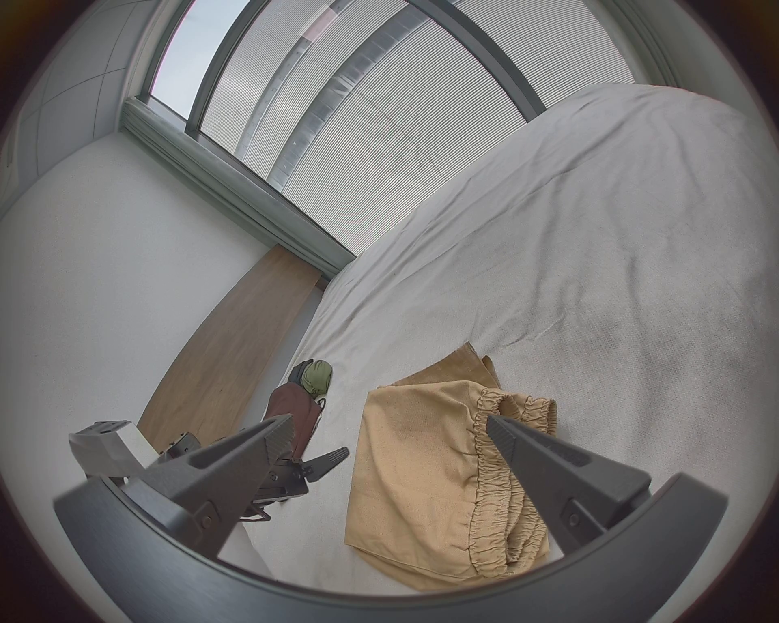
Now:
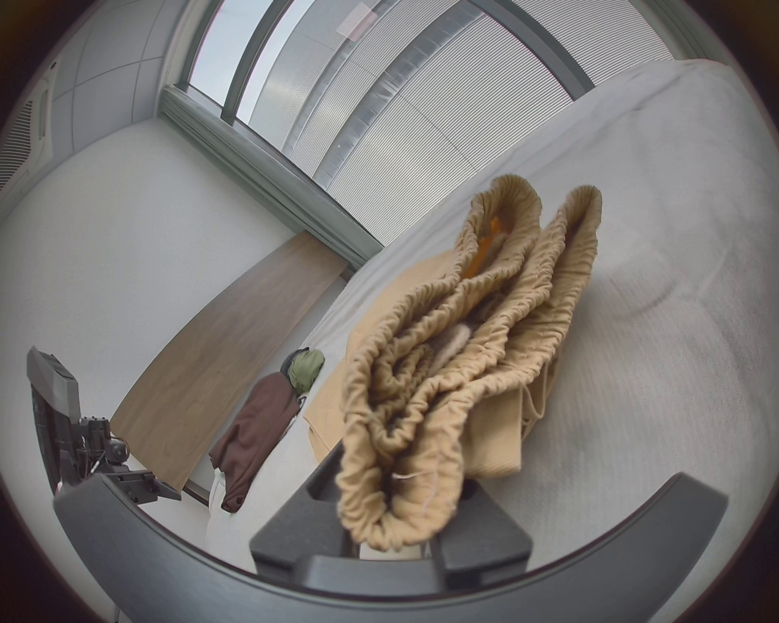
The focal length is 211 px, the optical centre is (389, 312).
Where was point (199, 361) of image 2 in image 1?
[201, 383]
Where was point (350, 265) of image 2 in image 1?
[324, 274]
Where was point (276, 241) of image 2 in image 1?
[252, 257]
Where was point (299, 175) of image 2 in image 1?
[267, 190]
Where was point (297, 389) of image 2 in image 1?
[313, 393]
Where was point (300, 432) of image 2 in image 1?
[332, 423]
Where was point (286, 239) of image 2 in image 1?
[261, 254]
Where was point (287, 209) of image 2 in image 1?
[259, 225]
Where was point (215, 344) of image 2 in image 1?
[213, 365]
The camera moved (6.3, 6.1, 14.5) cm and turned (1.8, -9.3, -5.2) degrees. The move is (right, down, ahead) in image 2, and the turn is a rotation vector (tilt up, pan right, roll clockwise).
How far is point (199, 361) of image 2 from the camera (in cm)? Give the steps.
In image 1: (201, 383)
Lens distortion: too large to triangulate
Depth ≈ 67.6 cm
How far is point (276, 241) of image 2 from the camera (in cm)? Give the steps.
In image 1: (252, 257)
Lens distortion: too large to triangulate
Depth ≈ 122.5 cm
